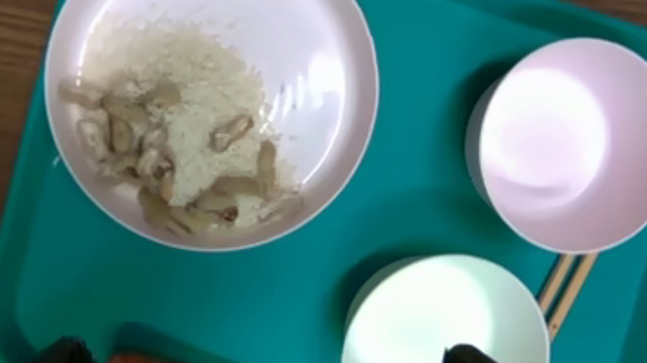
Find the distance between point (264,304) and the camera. 36.1 cm
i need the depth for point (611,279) 40.2 cm
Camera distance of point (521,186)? 38.1 cm
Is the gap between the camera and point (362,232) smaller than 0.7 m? Yes
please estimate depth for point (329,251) 36.5 cm
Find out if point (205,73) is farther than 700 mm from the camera No
